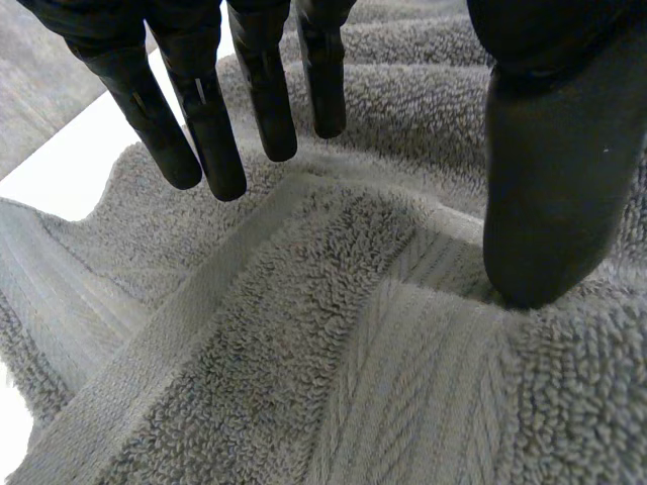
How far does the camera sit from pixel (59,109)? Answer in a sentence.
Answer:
Relative to the camera, pixel (59,109) sits at a depth of 50.7cm.
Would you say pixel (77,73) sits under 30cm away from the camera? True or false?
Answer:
False
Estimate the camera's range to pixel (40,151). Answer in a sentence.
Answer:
Looking through the camera, pixel (40,151) is about 48.7cm away.
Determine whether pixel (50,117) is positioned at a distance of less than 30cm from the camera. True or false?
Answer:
False
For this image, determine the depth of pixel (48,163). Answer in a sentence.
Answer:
From the viewpoint of this photo, pixel (48,163) is 44.2cm away.
